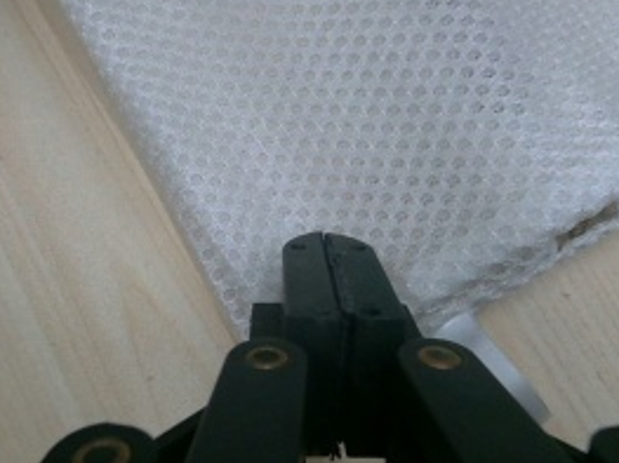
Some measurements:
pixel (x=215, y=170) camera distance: 11.8 centimetres.
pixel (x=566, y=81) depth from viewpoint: 12.3 centimetres.
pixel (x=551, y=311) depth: 11.6 centimetres.
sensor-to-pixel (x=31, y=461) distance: 10.8 centimetres.
